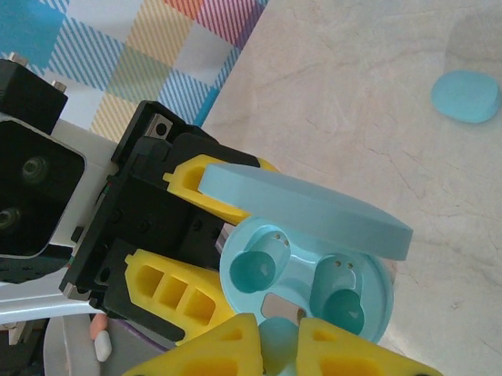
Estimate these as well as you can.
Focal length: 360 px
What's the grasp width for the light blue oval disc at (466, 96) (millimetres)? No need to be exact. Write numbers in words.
sixty millimetres
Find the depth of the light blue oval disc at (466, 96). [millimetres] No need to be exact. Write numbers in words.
three hundred fifteen millimetres
